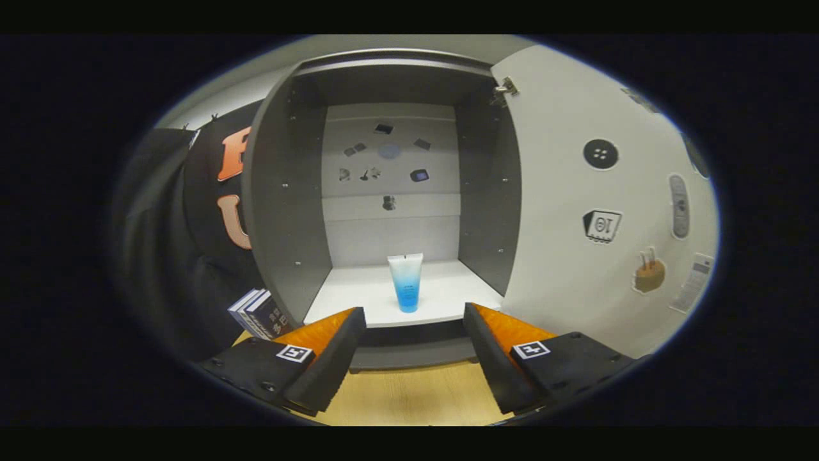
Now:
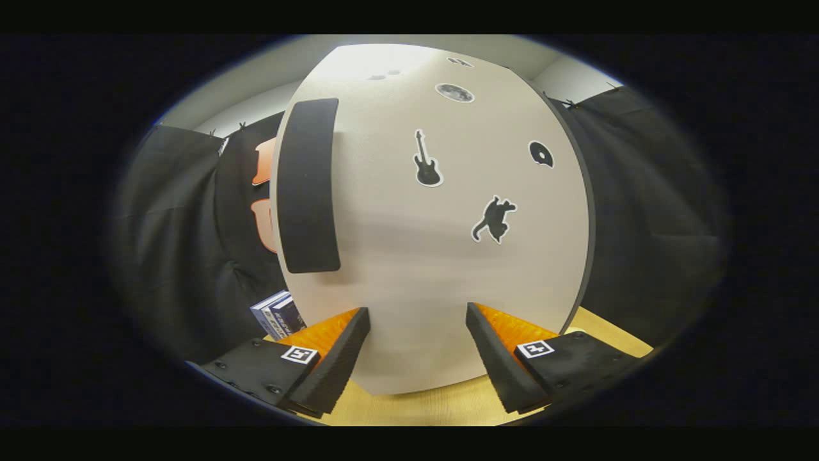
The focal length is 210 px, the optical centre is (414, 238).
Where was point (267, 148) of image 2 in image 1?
[234, 142]
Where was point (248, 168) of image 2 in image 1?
[214, 163]
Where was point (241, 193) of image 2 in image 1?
[208, 188]
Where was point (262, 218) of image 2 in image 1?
[229, 214]
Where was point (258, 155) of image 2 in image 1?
[224, 149]
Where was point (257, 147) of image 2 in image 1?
[224, 140]
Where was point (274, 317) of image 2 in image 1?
[250, 318]
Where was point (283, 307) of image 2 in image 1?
[252, 308]
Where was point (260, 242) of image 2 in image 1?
[228, 238]
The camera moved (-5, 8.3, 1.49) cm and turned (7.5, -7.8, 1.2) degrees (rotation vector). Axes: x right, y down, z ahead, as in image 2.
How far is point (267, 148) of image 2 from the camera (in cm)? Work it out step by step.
Same point in image 1: (234, 142)
Lens distortion: too large to triangulate
Estimated depth ~ 71.3 cm
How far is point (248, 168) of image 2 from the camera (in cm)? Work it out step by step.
Same point in image 1: (214, 163)
Lens distortion: too large to triangulate
Estimated depth ~ 69.9 cm
